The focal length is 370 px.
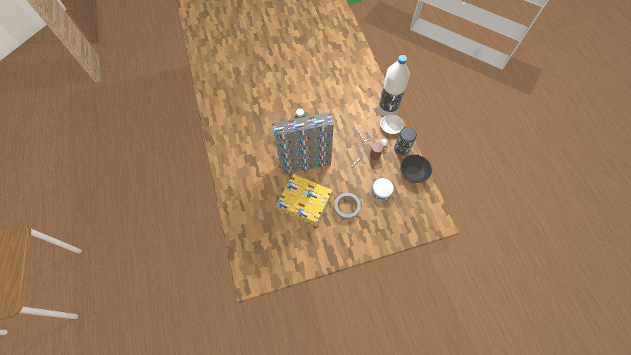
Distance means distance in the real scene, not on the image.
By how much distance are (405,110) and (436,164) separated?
1.511 feet

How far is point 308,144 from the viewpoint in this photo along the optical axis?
1.30 metres

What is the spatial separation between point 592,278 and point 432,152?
116.9 cm

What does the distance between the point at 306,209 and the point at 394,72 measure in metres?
0.61

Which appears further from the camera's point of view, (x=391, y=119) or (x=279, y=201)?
(x=391, y=119)

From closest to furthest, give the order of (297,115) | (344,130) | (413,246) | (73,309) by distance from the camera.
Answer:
(413,246) → (297,115) → (344,130) → (73,309)

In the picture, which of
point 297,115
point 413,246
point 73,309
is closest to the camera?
point 413,246

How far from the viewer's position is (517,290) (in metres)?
2.10

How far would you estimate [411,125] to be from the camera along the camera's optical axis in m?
2.58

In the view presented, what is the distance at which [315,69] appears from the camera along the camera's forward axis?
1.70 m

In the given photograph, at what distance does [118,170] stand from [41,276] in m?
0.75

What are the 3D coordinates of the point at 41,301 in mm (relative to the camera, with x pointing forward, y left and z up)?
(2089, 1566, -707)

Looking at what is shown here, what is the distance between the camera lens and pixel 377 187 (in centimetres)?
140.7

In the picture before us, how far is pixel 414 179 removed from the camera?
1.46 meters

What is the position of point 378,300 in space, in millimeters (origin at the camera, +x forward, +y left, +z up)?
(2080, -359, -700)

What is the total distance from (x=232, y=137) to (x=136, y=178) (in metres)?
1.22

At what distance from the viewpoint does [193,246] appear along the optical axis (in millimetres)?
2219

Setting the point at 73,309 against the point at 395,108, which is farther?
the point at 73,309

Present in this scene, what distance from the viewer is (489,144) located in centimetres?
250.6

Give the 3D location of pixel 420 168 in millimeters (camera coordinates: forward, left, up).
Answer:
(1475, -423, 36)

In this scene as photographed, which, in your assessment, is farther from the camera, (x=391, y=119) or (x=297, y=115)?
(x=391, y=119)

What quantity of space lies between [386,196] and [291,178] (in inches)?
14.57

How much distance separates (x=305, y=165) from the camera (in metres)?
1.44
